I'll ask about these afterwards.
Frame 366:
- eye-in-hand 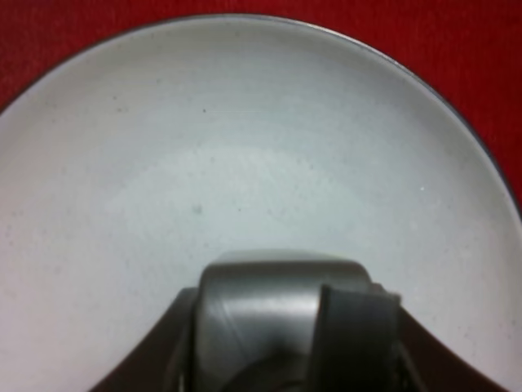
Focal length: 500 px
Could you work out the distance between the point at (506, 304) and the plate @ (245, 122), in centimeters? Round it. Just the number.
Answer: 12
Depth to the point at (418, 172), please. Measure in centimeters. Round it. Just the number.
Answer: 19
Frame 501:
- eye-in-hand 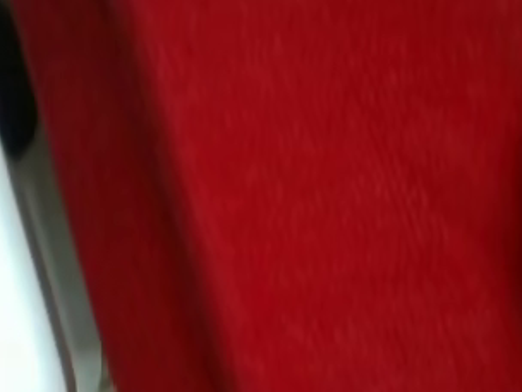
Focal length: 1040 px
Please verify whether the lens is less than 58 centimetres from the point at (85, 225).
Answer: yes
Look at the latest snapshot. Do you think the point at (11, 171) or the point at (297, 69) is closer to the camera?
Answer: point at (297, 69)
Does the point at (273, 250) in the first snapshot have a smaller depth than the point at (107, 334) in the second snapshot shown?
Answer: yes
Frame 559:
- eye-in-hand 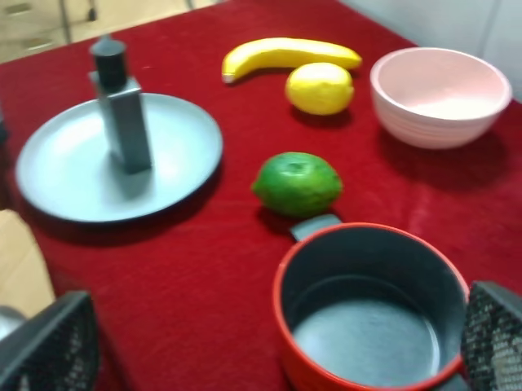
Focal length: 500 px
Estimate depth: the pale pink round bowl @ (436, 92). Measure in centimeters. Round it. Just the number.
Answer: 64
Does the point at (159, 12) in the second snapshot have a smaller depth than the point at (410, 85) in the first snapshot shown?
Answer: no
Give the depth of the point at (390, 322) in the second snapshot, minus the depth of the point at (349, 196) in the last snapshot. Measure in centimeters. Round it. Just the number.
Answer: -25
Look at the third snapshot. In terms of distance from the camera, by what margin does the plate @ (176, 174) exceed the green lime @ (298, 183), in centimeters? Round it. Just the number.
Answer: 7
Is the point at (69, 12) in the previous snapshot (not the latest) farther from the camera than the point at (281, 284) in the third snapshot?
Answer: no
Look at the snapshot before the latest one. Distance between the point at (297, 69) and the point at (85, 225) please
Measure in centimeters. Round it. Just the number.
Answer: 8
